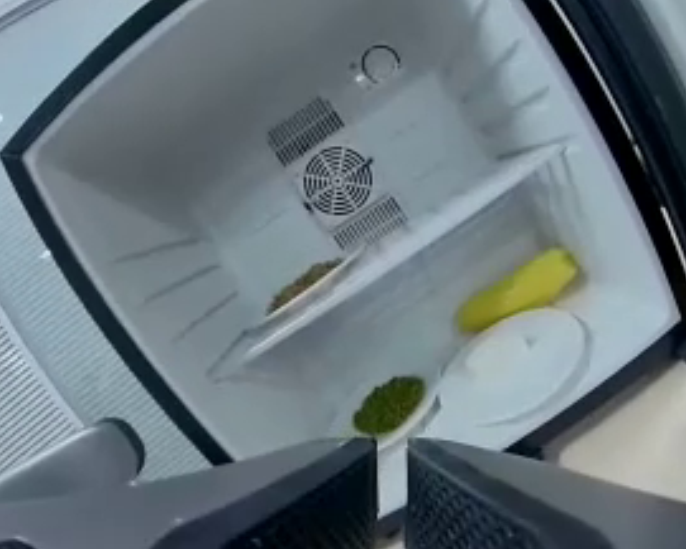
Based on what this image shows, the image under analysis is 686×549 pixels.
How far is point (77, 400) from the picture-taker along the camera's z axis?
115.7 cm

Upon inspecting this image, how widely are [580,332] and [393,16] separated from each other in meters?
0.396

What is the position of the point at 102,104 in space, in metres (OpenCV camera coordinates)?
(-0.189, -0.128, 0.261)

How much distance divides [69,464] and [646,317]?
0.399 metres

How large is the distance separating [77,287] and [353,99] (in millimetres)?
343

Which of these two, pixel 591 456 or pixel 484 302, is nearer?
pixel 591 456

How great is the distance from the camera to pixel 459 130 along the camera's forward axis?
420mm

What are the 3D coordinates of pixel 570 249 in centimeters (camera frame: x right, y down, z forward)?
(24.2, -2.6, 36.4)

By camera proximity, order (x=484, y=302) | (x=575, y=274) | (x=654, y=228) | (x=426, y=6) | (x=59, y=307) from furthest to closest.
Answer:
(x=59, y=307), (x=484, y=302), (x=575, y=274), (x=426, y=6), (x=654, y=228)

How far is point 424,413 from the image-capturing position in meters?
0.370

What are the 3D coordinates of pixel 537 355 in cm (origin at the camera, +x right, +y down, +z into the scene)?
(18.5, 8.0, 33.3)

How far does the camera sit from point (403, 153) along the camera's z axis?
1.425ft

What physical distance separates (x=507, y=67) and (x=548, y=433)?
0.308 metres

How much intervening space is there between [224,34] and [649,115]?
316 millimetres

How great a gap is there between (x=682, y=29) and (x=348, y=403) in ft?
1.590

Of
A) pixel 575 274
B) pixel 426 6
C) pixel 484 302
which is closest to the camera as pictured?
pixel 426 6

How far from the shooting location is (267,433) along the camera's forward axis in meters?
0.339

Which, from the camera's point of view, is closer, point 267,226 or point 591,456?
point 591,456

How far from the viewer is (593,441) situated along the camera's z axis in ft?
0.896

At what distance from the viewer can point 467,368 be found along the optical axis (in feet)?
1.272

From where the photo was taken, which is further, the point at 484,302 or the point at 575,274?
the point at 484,302

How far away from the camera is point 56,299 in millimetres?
1153

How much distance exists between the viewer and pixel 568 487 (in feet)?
0.228
